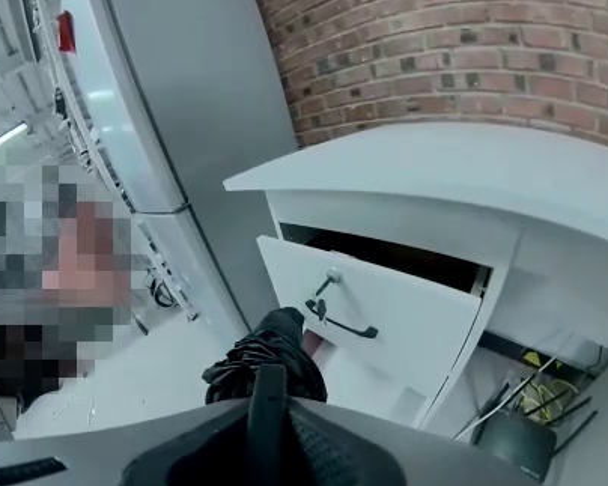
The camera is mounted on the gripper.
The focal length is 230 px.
distance from camera to the point at (313, 112), in inches? Number only.
Answer: 32.8
Let me know the depth of the white desk drawer at (372, 324). (Unit: inches) Number only.
Answer: 10.6
